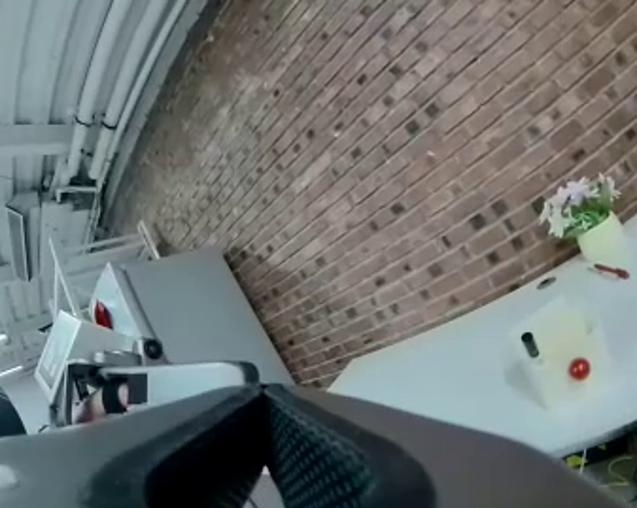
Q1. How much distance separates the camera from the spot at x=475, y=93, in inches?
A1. 29.0 inches.

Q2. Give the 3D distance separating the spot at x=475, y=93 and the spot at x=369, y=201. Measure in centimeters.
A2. 46.6 centimeters.

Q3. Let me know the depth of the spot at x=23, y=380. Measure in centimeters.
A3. 235.0 centimeters.

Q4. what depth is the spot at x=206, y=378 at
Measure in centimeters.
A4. 13.8 centimeters.

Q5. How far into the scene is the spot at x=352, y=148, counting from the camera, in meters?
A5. 0.955 meters.

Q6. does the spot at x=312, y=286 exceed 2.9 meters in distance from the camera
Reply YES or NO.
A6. NO.

